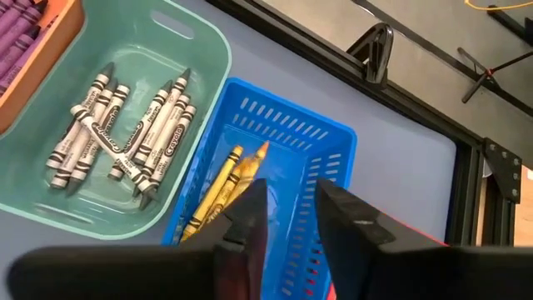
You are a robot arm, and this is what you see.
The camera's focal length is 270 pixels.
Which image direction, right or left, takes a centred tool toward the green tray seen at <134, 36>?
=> left
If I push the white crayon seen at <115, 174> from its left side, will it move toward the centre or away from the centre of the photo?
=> toward the centre
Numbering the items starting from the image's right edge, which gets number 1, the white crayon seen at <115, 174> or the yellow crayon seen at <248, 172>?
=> the yellow crayon
